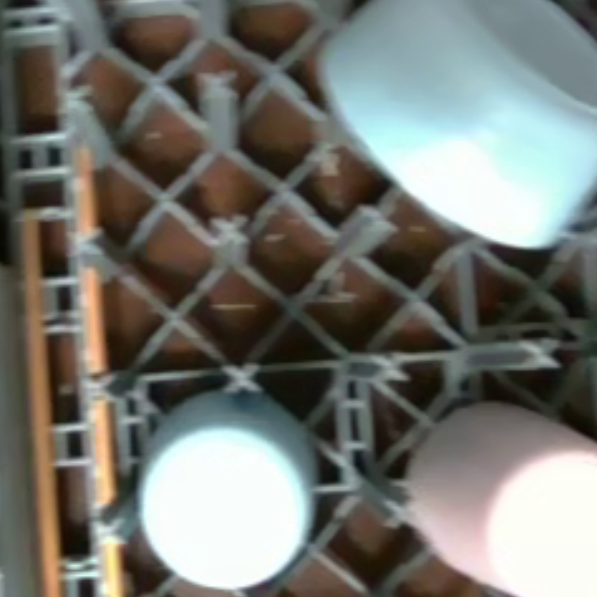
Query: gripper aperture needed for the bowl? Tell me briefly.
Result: The physical width of the bowl comes out to 0.106 metres.
